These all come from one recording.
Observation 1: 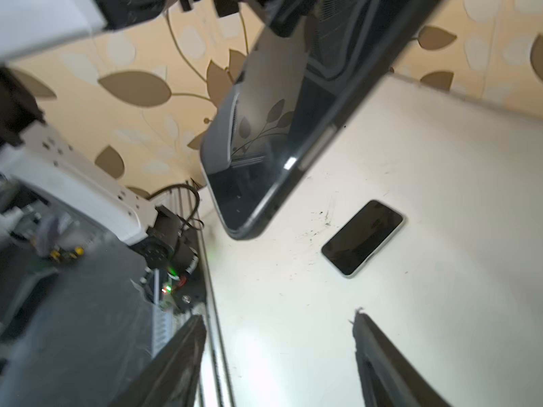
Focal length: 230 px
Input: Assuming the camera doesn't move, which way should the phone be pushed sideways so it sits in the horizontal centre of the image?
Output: Left.
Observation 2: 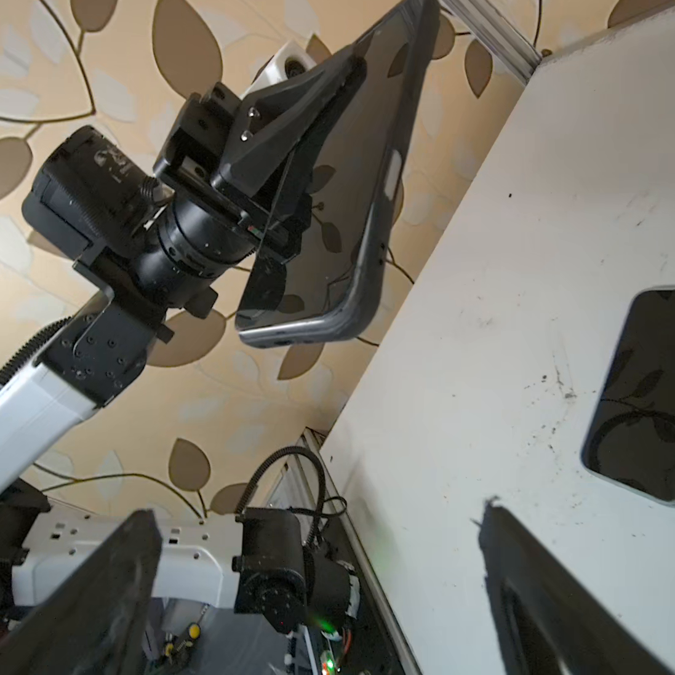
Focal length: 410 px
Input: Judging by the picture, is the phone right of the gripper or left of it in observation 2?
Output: Right.
